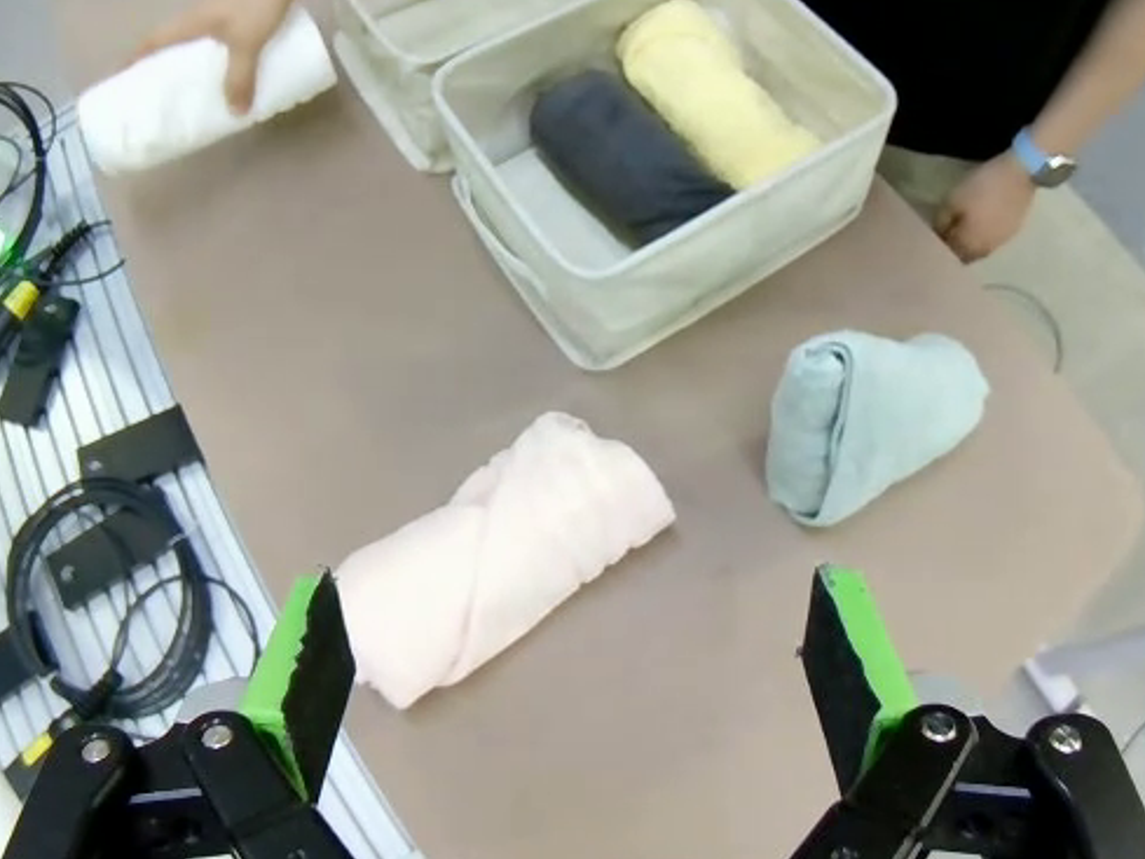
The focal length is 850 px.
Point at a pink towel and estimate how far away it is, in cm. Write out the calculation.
Pixel: (469, 576)
Endpoints: (451, 502), (539, 621)
Size in pixels = √((539 − 451)² + (621 − 502)²) = 148 px
Physical size ≈ 9.3 cm
Distance = focal length × physical size / size in pixels = 850 × 9.3 / 148 = 53.4 cm
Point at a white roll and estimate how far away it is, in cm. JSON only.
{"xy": [160, 108], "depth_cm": 61.3}
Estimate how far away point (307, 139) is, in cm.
73.2
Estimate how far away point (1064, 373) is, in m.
1.588
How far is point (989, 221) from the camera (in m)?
0.720
